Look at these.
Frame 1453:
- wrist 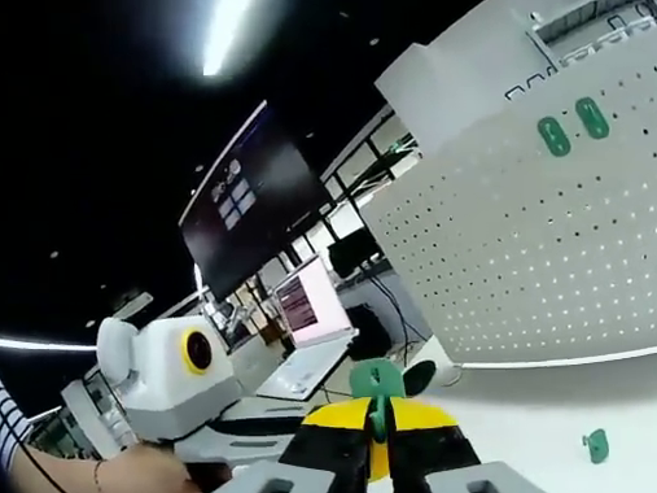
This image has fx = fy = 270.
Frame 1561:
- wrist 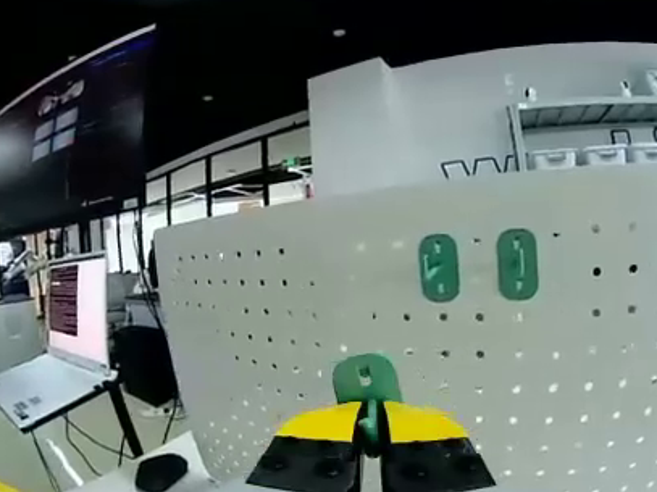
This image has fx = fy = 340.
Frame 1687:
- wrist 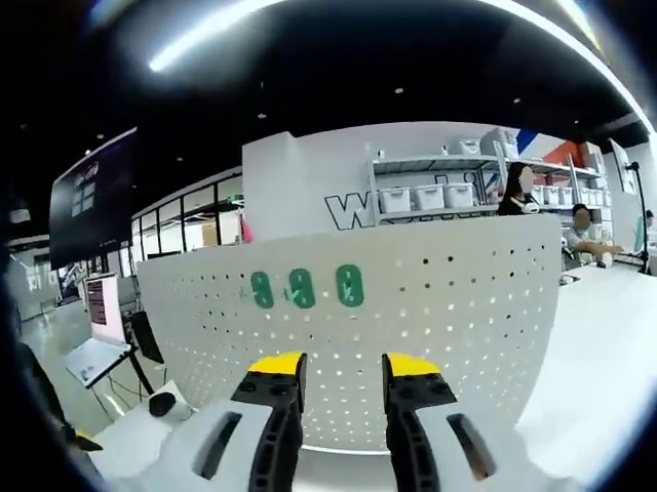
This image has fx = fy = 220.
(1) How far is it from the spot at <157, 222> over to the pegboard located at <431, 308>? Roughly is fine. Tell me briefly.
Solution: Around 5928 millimeters.
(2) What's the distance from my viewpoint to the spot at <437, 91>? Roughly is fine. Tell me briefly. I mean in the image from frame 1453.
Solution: Somewhere near 2345 millimeters.
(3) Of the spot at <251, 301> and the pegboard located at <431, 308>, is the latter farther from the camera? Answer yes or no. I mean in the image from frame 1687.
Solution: No
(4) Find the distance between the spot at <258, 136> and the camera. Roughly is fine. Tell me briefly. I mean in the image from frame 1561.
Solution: Somewhere near 4185 millimeters.
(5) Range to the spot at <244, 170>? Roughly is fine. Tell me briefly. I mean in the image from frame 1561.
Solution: About 4369 millimeters.
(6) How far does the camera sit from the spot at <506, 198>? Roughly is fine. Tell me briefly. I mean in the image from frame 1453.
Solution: Around 274 millimeters.
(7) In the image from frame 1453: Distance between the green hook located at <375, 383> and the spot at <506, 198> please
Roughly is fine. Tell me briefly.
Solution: Looks like 276 millimeters.
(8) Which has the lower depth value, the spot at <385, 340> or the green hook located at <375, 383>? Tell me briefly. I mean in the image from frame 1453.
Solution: I'd say the green hook located at <375, 383>.
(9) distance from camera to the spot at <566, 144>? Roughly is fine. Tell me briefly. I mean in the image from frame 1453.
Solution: Approximately 189 millimeters.
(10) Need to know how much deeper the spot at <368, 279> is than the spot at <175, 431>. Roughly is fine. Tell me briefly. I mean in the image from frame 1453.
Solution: I'd say 2555 millimeters.
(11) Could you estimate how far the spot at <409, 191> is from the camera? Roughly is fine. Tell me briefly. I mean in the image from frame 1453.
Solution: I'd say 389 millimeters.
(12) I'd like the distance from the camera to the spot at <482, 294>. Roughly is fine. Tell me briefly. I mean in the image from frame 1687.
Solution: Close to 194 millimeters.
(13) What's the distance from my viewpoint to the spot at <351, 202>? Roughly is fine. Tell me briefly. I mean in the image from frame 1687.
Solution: 2675 millimeters, roughly.
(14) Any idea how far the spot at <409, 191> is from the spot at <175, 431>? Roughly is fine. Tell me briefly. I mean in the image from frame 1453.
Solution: Around 392 millimeters, point to point.
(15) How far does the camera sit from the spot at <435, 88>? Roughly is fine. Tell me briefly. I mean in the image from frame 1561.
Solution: About 2524 millimeters.
